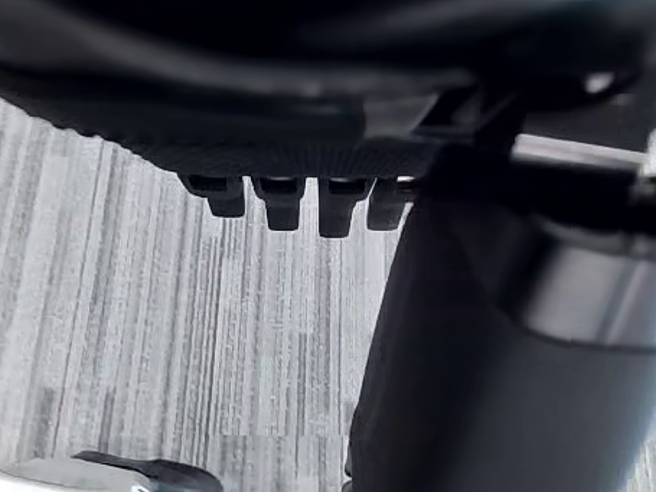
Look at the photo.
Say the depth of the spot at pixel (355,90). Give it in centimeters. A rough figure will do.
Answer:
I'd say 4 cm.
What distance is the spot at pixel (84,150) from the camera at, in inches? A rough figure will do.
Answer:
The depth is 24 in.
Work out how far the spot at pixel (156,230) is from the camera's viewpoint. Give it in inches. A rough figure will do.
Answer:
Looks like 23 in.
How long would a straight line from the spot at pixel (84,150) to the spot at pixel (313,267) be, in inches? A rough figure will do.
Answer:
14 in
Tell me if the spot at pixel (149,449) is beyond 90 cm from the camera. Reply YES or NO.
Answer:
NO.
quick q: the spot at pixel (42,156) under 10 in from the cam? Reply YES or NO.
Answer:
NO.
